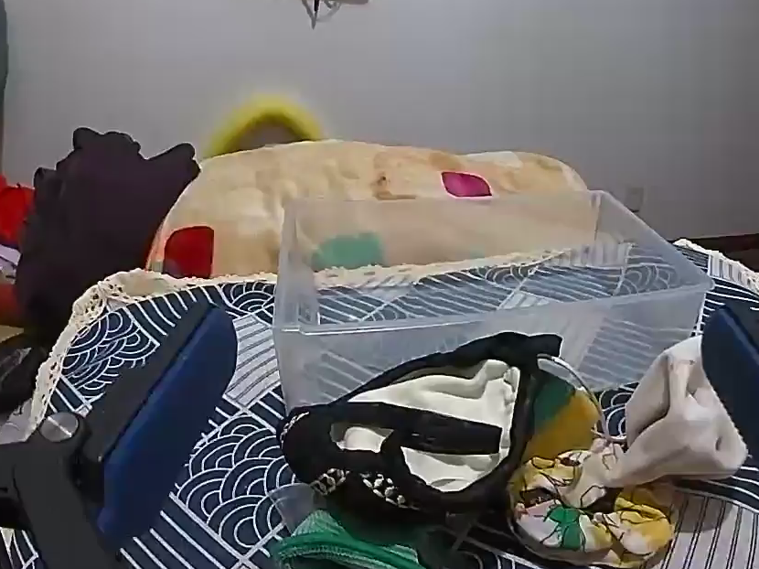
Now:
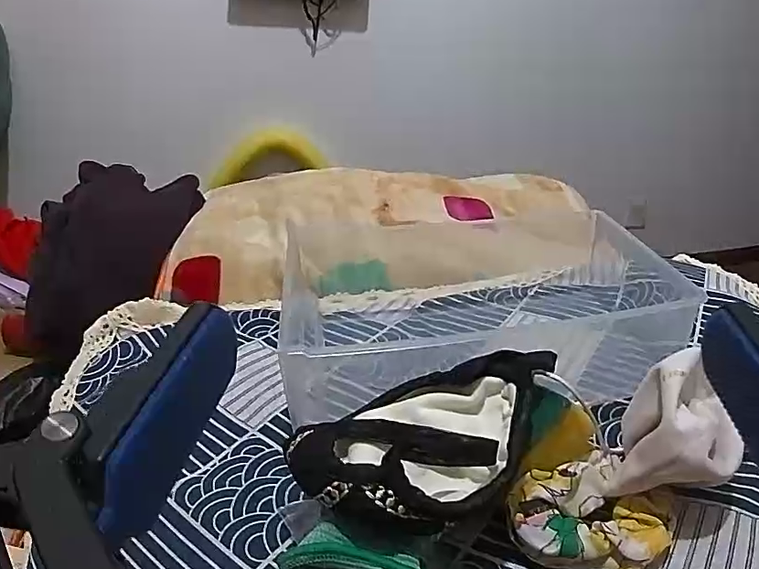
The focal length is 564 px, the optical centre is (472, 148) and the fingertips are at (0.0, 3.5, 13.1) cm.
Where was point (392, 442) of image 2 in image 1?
[392, 427]
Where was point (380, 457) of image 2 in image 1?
[379, 443]
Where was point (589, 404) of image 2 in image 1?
[593, 391]
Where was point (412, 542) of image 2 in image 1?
[410, 531]
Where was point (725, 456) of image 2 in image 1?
[731, 447]
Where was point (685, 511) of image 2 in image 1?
[687, 504]
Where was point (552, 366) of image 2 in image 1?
[556, 350]
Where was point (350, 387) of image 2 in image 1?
[346, 366]
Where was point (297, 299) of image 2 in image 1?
[293, 274]
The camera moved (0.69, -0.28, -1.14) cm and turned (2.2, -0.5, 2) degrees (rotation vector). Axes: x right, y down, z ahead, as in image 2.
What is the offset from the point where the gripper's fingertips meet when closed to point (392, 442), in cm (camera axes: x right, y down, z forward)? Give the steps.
In image 1: (392, 427)
Lens distortion: too large to triangulate
Depth ≈ 21.3 cm
Right of the camera ≈ -3.4 cm
Down from the camera ≈ 12.4 cm
From the fingertips = (right, down, depth) - fingertips = (-3.4, 12.4, 21.3) - (0.0, 3.5, 13.1) = (-3.4, 8.9, 8.2) cm
Would the fingertips close on that exact spot? no
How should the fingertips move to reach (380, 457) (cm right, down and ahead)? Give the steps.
In image 1: (379, 443)
Lens distortion: too large to triangulate
Depth ≈ 20.4 cm
Right of the camera ≈ -3.7 cm
Down from the camera ≈ 12.7 cm
From the fingertips = (right, down, depth) - fingertips = (-3.7, 12.7, 20.4) - (0.0, 3.5, 13.1) = (-3.7, 9.2, 7.3) cm
Would the fingertips close on that exact spot? no
